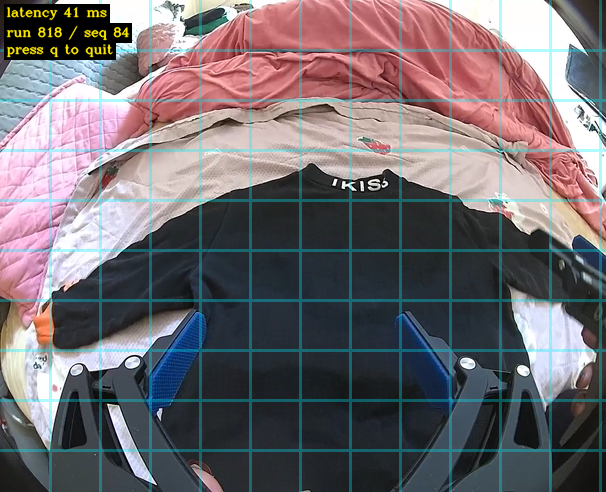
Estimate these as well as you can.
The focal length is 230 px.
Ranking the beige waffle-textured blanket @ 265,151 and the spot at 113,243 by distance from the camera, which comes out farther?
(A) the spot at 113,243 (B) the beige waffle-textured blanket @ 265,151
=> (B)
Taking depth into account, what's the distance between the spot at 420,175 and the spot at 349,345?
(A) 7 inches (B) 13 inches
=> (B)
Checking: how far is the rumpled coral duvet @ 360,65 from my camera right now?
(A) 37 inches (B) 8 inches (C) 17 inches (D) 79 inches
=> (C)
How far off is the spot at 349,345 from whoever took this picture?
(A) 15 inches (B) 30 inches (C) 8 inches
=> (C)
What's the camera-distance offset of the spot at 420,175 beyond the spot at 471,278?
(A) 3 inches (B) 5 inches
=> (B)
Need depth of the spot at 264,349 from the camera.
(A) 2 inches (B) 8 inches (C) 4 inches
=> (B)
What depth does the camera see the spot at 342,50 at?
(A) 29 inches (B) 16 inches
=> (B)
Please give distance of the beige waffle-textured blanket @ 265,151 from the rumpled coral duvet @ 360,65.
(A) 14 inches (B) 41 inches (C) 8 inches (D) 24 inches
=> (A)
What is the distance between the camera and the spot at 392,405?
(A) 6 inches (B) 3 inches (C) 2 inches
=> (A)
